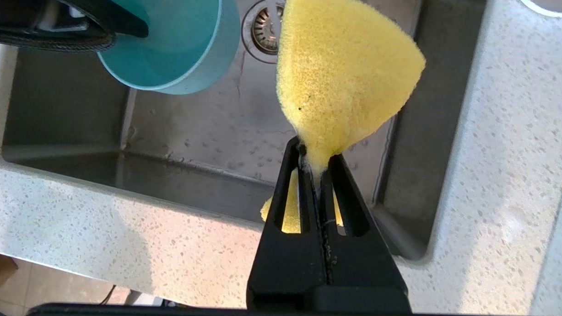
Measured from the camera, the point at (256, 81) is 52.2 cm away.
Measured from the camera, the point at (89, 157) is 46.6 cm away.
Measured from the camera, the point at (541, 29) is 29.5 cm away.
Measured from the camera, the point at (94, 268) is 33.2 cm away.
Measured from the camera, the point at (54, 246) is 33.2 cm away.
